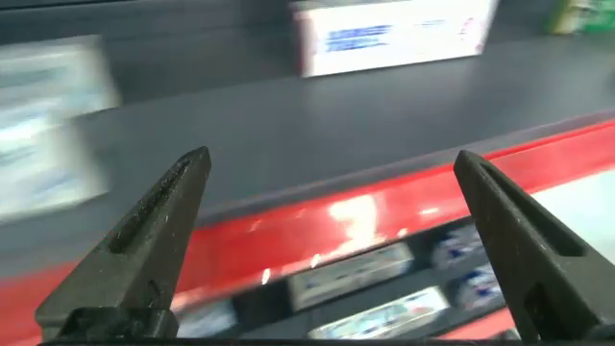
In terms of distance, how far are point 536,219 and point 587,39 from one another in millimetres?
478

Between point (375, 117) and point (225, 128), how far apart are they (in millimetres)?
111

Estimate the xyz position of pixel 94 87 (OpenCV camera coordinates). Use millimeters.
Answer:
(-178, -76, 261)

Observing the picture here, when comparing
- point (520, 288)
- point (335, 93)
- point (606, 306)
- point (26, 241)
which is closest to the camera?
point (606, 306)

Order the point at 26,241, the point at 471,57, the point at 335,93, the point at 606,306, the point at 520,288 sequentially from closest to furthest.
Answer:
the point at 606,306
the point at 520,288
the point at 26,241
the point at 335,93
the point at 471,57

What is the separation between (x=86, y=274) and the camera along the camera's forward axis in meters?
0.073

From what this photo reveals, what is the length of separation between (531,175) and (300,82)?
0.203 meters

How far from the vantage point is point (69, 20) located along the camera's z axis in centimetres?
34.9

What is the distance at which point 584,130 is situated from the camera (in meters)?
0.254

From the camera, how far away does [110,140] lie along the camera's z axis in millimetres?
209

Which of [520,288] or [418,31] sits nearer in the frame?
[520,288]

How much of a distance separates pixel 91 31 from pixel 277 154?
31.6 centimetres

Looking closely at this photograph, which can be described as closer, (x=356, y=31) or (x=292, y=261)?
(x=292, y=261)

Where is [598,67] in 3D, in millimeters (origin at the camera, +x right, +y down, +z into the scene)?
(311, -117, 329)

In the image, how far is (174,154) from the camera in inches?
7.96

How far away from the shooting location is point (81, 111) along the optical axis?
23.3cm

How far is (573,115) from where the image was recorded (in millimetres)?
249

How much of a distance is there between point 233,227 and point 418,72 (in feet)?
0.775

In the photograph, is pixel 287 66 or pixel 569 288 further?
pixel 287 66

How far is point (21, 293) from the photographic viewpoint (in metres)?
0.165

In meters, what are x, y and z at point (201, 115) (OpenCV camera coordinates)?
(-0.078, -0.046, 0.233)

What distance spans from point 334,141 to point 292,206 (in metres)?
0.055

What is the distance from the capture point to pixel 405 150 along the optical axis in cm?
21.5
